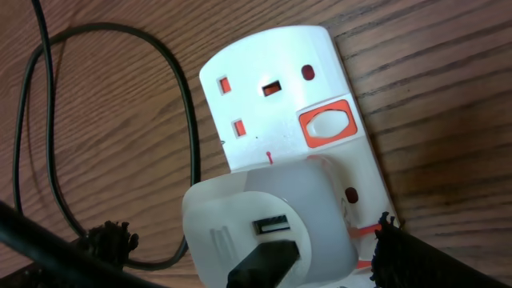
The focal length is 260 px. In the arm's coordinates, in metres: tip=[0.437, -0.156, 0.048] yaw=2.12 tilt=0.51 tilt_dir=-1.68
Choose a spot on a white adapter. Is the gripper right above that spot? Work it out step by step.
White adapter: pixel (272, 216)
Where the gripper would land: (253, 238)
Offset right in the picture: about 0.009 m
Offset up in the picture: about 0.011 m
Picture right, in the arm's axes = (cos(yaw), sin(yaw)) = (cos(2.12), sin(2.12)) = (-0.522, 0.853)
Picture up, in the arm's axes = (-sin(yaw), cos(yaw)) = (-0.853, -0.522)
Move = offset right * picture right + offset up * picture up = 0.009 * (-0.522, 0.853) + 0.011 * (-0.853, -0.522) = (-0.014, 0.002) m
Goal = tip + move = (0.437, -0.156) + (-0.014, 0.002) = (0.423, -0.154) m
Length of the move = sqrt((-0.014)^2 + 0.002^2) = 0.014 m
Lined up (within 0.02 m)? 0.014 < 0.02, so yes
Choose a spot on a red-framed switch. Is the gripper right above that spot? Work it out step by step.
Red-framed switch: pixel (326, 126)
Where the gripper would land: (253, 238)
Offset right in the picture: about 0.020 m
Offset up in the picture: about 0.040 m
Picture right, in the arm's axes = (cos(yaw), sin(yaw)) = (cos(2.12), sin(2.12)) = (-0.522, 0.853)
Picture up, in the arm's axes = (-sin(yaw), cos(yaw)) = (-0.853, -0.522)
Move = offset right * picture right + offset up * picture up = 0.020 * (-0.522, 0.853) + 0.040 * (-0.853, -0.522) = (-0.045, -0.004) m
Goal = tip + move = (0.437, -0.156) + (-0.045, -0.004) = (0.392, -0.160) m
Length of the move = sqrt((-0.045)^2 + (-0.004)^2) = 0.045 m
Lined up (within 0.02 m)? 0.045 >= 0.02, so no
